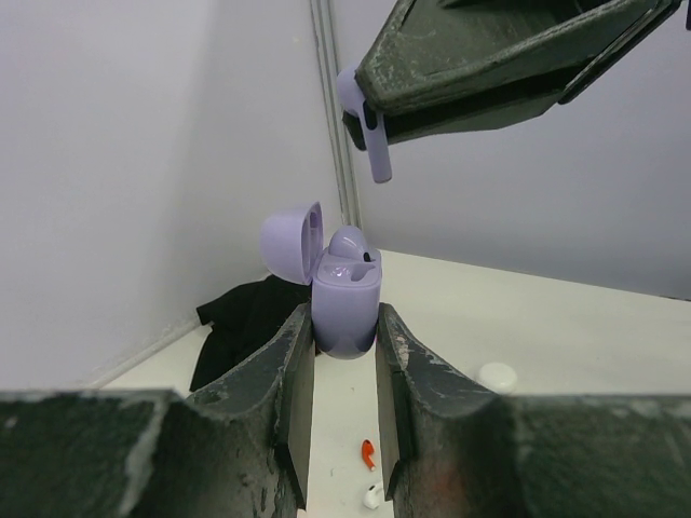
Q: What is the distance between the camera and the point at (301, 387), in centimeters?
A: Estimated at 9.9 centimeters.
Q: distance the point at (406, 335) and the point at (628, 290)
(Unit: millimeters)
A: Roughly 702 millimeters in a straight line.
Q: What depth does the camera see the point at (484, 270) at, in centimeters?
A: It's about 79.3 centimeters away.
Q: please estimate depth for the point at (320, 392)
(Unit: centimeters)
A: The depth is 55.6 centimeters.
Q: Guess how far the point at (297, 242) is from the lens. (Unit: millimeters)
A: About 118 millimeters.
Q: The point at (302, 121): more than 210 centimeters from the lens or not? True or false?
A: false
